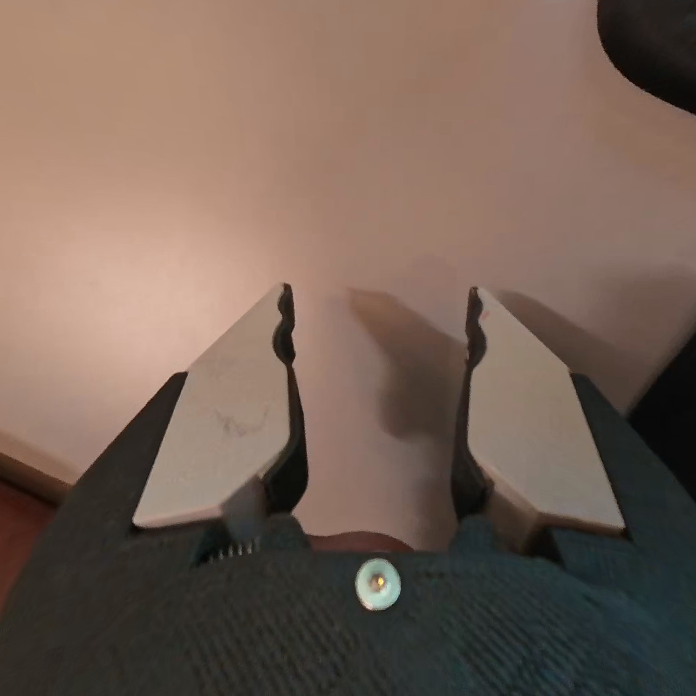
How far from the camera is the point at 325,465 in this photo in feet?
0.655

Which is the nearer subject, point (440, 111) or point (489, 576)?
point (489, 576)

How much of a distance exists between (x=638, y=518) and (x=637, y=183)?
0.182 metres

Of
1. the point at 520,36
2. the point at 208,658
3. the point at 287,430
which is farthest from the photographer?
the point at 520,36

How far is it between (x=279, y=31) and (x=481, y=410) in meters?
0.209

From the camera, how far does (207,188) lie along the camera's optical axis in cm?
19.2

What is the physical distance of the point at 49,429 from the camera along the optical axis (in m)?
0.213

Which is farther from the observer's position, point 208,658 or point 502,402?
point 502,402

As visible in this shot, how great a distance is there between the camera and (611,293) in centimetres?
17.4

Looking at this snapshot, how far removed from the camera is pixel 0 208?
0.205m

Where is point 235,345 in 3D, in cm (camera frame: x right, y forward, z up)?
(-2.9, 10.3, 0.1)

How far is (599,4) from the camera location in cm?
16.0

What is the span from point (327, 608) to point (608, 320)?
0.189 metres

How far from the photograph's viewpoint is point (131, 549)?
0.206 feet

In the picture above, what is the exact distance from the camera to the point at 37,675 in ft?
0.170

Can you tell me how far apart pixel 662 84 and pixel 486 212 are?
0.329ft

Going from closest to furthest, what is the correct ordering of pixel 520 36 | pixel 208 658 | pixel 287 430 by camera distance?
pixel 208 658, pixel 287 430, pixel 520 36

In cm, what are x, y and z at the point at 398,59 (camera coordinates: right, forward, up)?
(2.6, 17.6, 14.5)

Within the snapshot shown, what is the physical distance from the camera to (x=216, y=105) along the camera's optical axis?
0.616 feet

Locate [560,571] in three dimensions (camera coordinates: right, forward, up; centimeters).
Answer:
(3.0, 5.2, -3.1)

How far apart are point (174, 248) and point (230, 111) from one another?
0.245 feet

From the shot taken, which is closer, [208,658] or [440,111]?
[208,658]

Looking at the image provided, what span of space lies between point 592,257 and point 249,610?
19.8 centimetres
